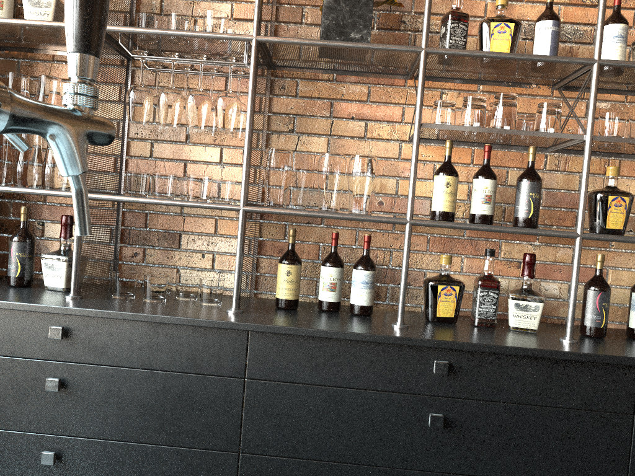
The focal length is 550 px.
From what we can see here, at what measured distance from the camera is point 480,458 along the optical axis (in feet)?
5.70

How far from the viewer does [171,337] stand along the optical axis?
1764 mm

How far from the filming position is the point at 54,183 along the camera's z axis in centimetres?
198

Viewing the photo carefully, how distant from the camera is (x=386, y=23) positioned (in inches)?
85.5

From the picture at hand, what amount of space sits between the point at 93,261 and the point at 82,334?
561 millimetres

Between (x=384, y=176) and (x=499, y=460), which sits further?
(x=384, y=176)

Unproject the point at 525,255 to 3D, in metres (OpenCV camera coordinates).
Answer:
(0.74, 0.06, 1.97)

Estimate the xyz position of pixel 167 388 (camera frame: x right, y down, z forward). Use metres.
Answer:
(-0.48, 0.48, 1.77)

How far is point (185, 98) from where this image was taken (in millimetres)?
2070

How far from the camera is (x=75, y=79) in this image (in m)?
0.37

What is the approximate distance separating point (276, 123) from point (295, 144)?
11 centimetres

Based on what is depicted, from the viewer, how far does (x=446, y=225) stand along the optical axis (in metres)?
1.83

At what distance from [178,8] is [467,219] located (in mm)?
1440

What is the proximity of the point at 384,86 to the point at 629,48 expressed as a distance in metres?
0.97

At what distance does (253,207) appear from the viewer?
1.86m

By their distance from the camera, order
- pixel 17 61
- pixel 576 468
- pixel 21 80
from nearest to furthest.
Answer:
pixel 576 468 < pixel 21 80 < pixel 17 61

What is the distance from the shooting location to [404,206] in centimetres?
220

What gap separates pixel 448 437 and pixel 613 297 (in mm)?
960

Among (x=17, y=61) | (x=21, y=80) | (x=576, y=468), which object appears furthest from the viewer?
(x=17, y=61)

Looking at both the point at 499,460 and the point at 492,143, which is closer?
the point at 499,460

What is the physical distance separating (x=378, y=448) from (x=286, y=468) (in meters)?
0.30

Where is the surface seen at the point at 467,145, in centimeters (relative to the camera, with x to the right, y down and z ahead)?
(59, -37, 218)
